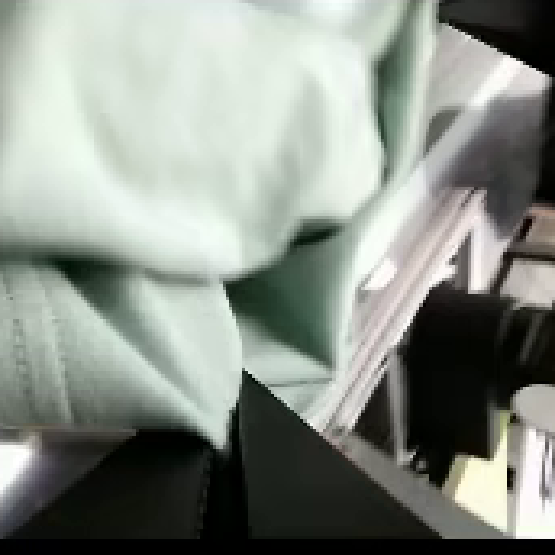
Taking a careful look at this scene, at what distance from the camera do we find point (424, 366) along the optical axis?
634 mm

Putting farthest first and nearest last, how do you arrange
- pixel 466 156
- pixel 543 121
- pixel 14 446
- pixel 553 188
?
pixel 553 188 > pixel 543 121 > pixel 466 156 > pixel 14 446

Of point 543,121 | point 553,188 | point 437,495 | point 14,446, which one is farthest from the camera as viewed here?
point 553,188

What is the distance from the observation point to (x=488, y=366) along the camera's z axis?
60.0 centimetres

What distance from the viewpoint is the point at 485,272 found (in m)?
0.920

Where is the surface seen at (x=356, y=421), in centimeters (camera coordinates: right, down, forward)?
(5.7, 10.3, 56.2)

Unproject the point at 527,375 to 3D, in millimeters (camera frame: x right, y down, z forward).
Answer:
(185, 73, 590)

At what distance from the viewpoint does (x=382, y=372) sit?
23.56 inches

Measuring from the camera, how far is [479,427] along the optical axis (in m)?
0.628

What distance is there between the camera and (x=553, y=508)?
1.889 meters

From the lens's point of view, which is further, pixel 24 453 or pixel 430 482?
pixel 430 482

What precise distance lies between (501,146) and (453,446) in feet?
1.185

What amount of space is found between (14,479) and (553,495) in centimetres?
178.7

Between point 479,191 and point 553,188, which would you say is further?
point 553,188

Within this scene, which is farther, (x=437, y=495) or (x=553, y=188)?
(x=553, y=188)

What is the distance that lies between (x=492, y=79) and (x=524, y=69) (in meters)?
0.139

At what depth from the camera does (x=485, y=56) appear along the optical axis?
723mm

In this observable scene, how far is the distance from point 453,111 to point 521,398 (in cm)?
24.8

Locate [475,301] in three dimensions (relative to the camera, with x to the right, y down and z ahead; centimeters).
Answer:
(15.9, 1.9, 63.4)

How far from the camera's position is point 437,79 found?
62.0 centimetres

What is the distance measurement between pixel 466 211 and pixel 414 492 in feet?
1.103

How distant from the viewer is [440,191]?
0.696 meters

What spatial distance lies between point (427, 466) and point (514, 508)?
816 mm
